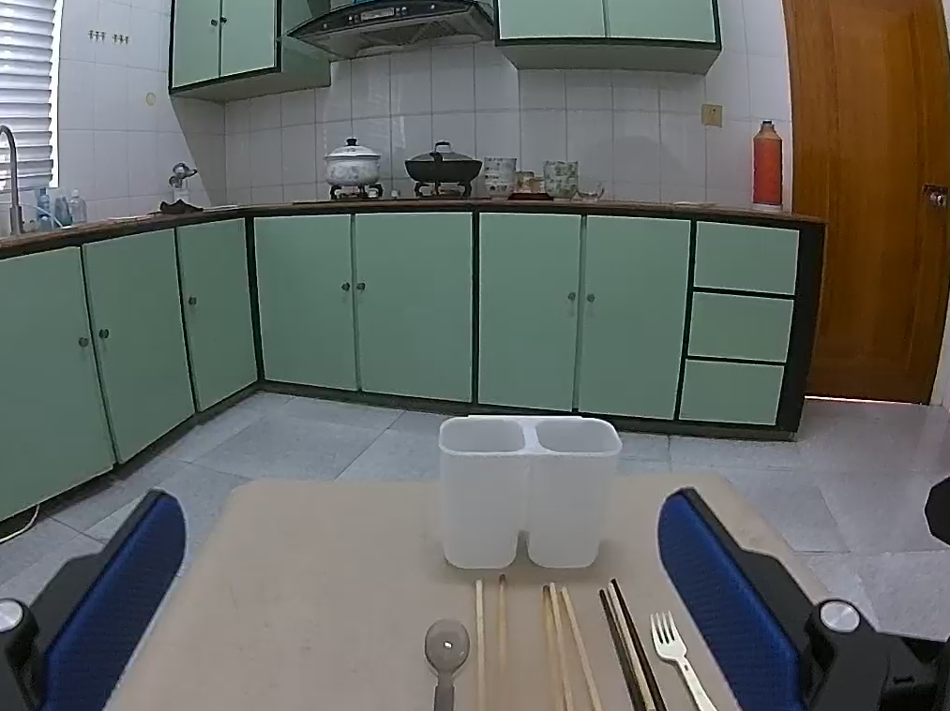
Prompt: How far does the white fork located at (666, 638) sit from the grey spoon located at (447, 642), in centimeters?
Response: 16.9 cm.

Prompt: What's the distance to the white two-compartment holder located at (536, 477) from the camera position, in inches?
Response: 17.7 in.

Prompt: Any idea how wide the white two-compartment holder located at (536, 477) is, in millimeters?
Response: 140 mm.

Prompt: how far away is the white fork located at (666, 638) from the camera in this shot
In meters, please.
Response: 0.371 m.

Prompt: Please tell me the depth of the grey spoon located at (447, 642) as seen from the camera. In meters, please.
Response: 0.383 m.

